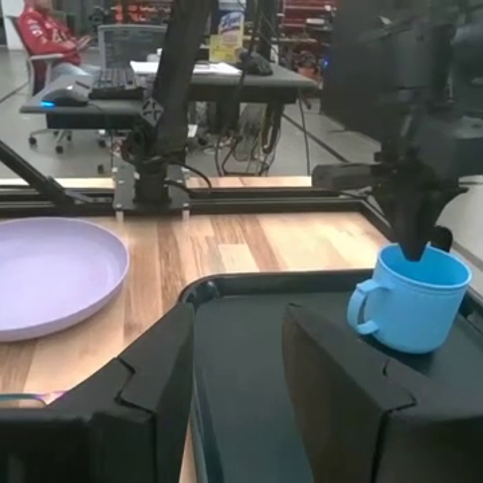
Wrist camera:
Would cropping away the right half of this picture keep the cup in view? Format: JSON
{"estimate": "no"}
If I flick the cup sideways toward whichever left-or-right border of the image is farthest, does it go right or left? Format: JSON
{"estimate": "left"}
